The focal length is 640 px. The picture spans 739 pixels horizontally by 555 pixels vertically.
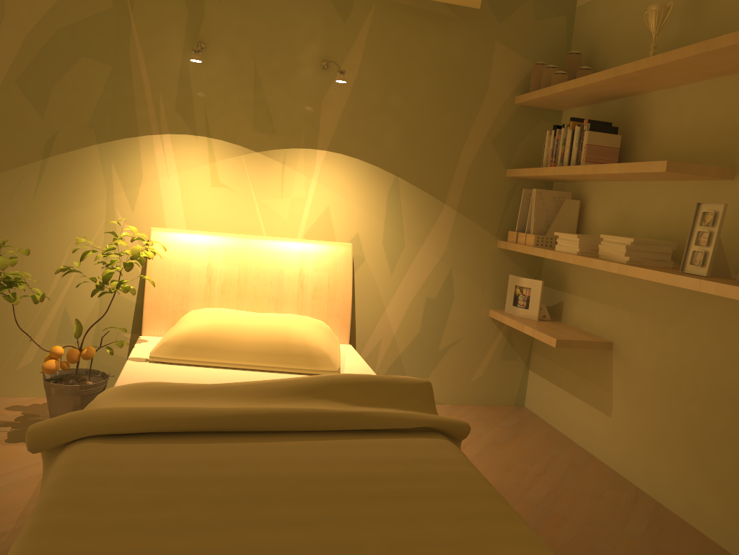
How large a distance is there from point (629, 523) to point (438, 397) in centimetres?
140

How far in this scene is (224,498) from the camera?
146 centimetres

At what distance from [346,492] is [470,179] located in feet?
7.74

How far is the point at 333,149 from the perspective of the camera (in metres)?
3.36

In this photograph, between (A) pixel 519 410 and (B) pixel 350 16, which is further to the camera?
(A) pixel 519 410

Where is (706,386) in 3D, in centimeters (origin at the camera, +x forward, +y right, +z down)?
(247, 130, 42)

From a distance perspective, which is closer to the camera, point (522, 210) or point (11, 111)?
point (11, 111)

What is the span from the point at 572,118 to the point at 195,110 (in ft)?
6.07

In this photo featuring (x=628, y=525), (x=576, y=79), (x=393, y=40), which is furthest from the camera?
(x=393, y=40)

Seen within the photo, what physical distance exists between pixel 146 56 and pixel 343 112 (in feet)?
3.25

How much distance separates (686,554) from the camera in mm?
2263

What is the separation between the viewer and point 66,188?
3088mm

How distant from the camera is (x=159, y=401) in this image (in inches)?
81.0

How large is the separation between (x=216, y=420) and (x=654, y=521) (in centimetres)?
178

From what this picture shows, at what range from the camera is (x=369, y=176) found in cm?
342

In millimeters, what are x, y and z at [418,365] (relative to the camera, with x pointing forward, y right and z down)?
(3641, 281, 499)

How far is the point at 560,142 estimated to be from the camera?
10.4 ft

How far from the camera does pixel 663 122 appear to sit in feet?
9.19

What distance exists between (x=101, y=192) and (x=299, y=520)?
90.1 inches

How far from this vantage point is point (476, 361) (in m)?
3.72

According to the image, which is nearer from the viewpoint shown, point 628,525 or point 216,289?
point 628,525

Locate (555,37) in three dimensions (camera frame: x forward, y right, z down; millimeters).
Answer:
(3559, 1033, -1334)

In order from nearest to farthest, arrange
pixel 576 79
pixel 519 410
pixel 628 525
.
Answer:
pixel 628 525 < pixel 576 79 < pixel 519 410
